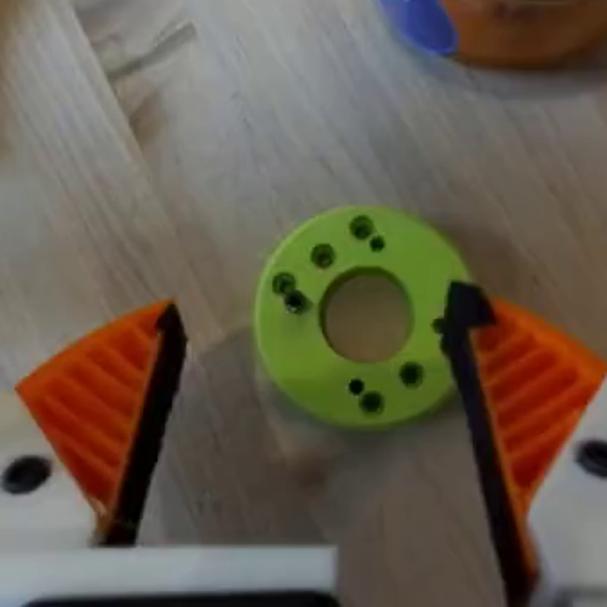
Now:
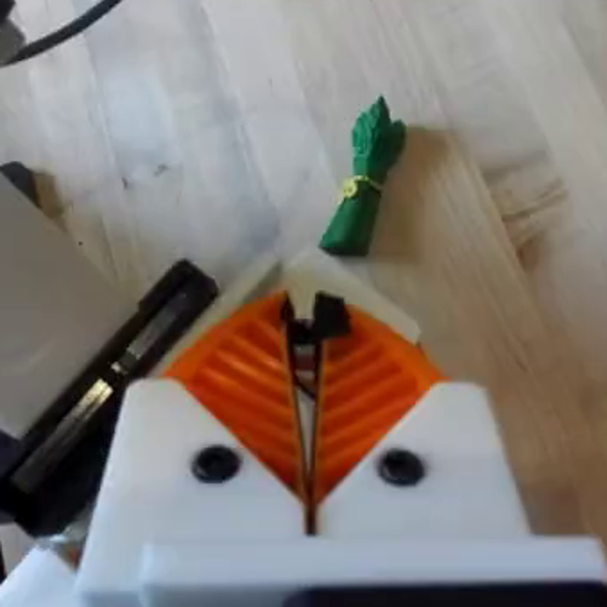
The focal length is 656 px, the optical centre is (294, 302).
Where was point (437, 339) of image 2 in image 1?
[28, 258]
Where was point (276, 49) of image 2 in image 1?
out of view
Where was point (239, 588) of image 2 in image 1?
moved
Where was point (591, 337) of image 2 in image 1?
[232, 224]
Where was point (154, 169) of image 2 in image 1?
out of view
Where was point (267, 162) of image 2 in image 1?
out of view
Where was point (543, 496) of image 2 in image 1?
[174, 450]
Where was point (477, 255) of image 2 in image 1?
[76, 132]
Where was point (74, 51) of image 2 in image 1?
out of view
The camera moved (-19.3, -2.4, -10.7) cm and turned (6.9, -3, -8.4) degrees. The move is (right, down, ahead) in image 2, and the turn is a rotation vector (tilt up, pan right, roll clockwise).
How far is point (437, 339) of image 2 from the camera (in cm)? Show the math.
Match in image 1: (28, 258)
Lens distortion: small
With the camera's turn undone = (28, 258) rotated by (-6.9, 3, 8.4) degrees = (71, 302)
Parallax in x = 71 - 437 = -366 px
Pixels from centre = 71 - 294 = -223 px
Depth = (focal length * move right - pixels from centre * move ahead) / parallax = (656 * (-19.3) - (-223) * (-10.7)) / (-366) = (-12660.8 - 2386.1) / (-366) = -15046.9 / (-366) = 41.1 cm
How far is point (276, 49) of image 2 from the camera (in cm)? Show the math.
Match in image 1: out of view, so can't triangulate
Depth by eye ≈ 47.9 cm
